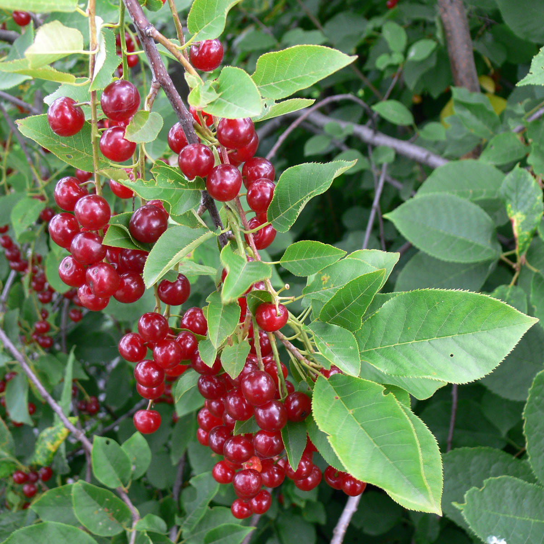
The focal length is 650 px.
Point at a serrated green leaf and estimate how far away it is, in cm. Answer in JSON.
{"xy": [441, 335], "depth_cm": 17.0}
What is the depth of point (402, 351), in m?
0.17
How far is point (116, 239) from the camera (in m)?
0.17
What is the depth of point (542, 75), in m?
0.22
